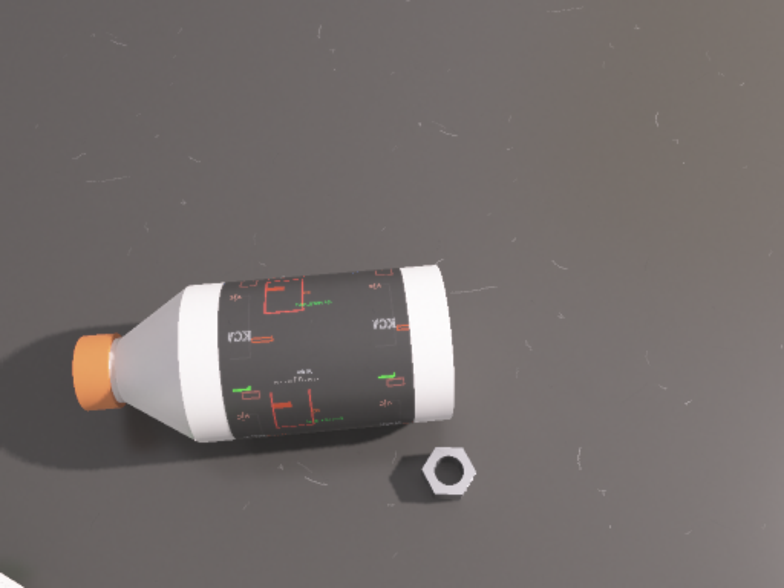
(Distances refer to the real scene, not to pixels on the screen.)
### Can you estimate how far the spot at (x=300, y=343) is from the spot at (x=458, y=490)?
~9cm.

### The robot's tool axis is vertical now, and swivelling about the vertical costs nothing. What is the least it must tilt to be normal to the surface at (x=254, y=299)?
~23 degrees.

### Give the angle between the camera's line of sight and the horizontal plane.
~63 degrees.

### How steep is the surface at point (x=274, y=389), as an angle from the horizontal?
~45 degrees.

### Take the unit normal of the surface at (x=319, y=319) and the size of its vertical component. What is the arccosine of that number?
~1 degree.

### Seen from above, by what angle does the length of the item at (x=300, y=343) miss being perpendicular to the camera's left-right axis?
~83 degrees.

